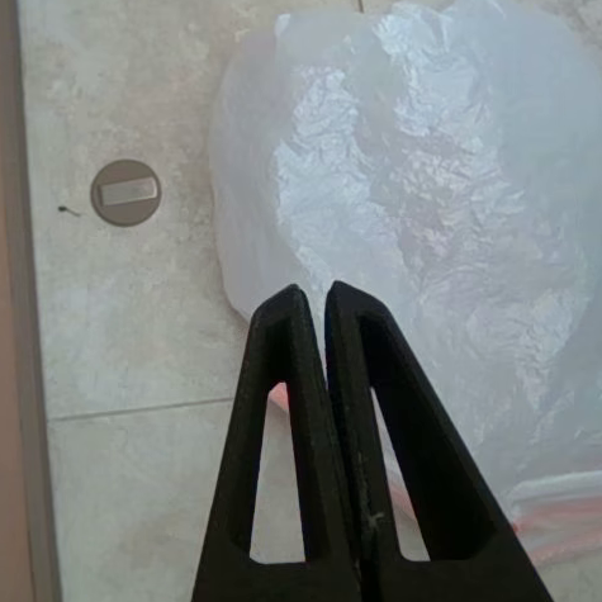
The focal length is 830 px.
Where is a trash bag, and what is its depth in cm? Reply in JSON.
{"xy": [427, 171], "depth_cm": 54.0}
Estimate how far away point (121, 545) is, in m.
0.637
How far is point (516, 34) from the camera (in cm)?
57.1
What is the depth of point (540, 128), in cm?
56.1
